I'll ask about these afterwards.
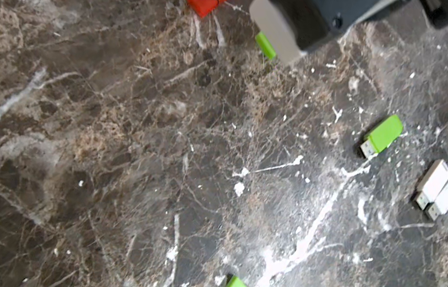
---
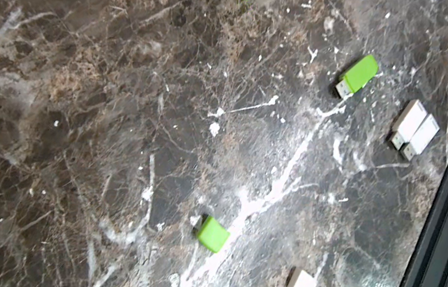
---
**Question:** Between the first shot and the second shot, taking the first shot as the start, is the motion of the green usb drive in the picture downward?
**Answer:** No

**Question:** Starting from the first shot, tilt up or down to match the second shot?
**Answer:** Down

